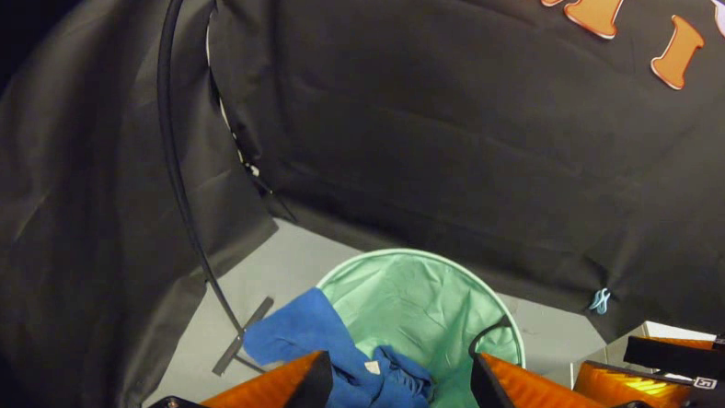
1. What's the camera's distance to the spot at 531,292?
43.0 in.
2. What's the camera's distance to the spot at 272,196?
44.7 in.
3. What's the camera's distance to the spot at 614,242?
30.0 in.
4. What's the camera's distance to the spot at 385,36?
23.8 in.
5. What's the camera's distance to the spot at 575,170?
26.5 in.
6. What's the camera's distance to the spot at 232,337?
29.7 in.
